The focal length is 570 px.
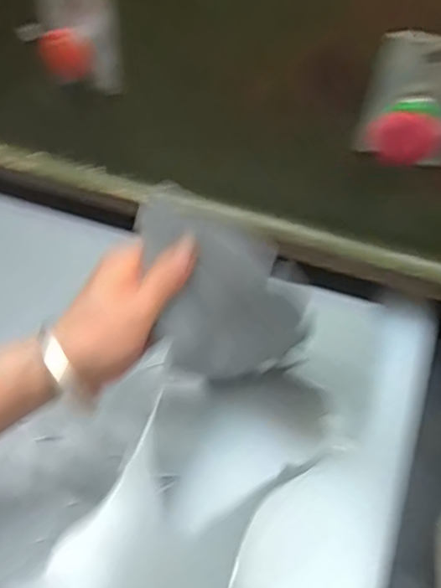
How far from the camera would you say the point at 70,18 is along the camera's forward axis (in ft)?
1.544

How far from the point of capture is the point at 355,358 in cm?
50.4

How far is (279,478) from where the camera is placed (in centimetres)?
38.1

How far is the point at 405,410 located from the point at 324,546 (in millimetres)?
138

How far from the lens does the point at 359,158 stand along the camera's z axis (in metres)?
0.488

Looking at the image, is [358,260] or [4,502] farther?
[358,260]

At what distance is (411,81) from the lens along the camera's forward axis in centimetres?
42.8

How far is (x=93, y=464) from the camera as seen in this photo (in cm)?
45.2

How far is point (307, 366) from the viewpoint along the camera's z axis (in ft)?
1.522

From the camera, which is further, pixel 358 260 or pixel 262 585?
pixel 358 260

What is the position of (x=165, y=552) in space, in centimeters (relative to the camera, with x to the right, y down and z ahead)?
(-3.6, 17.1, 35.4)

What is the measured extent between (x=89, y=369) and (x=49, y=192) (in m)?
0.316

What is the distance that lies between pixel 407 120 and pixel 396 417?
0.747 feet

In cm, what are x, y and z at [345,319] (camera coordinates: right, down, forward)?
(11.5, 2.6, 54.9)

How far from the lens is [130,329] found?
0.349 metres

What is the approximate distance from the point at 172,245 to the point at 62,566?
20.7 cm

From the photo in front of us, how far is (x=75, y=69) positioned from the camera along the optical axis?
50.0 cm

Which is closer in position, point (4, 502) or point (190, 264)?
point (190, 264)

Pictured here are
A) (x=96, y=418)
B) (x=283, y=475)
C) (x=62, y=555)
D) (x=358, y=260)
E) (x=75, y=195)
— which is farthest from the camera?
(x=75, y=195)

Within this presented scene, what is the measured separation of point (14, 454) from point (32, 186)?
0.958 feet

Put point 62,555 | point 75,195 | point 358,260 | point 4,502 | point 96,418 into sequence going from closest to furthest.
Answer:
point 62,555, point 4,502, point 96,418, point 358,260, point 75,195

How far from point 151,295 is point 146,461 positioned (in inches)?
4.46

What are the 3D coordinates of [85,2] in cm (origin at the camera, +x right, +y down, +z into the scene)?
(-10.7, -22.4, 46.3)
